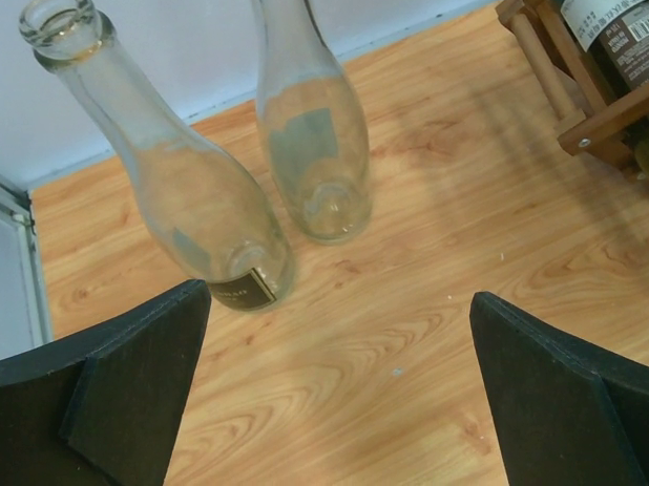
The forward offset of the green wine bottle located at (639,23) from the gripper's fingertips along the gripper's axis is 8.4 inches.
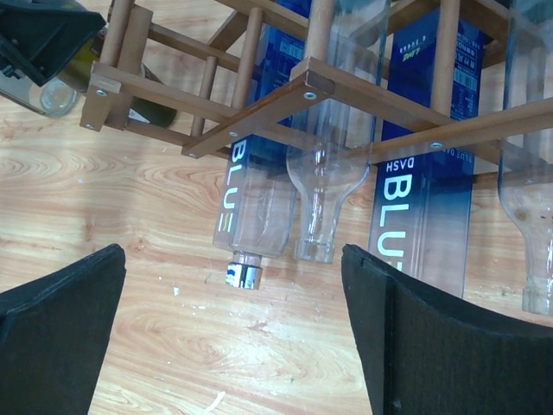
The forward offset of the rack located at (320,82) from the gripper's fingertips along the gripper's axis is 4.1 inches.
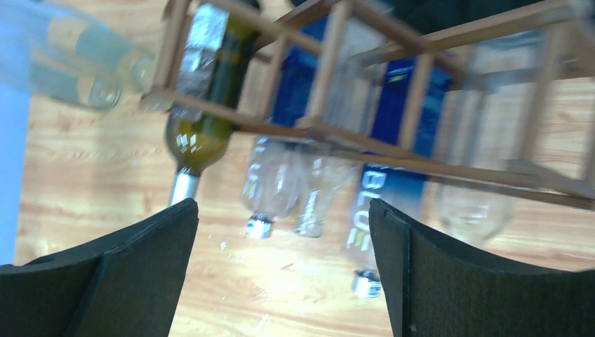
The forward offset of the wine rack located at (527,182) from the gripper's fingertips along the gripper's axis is 1.7 inches.
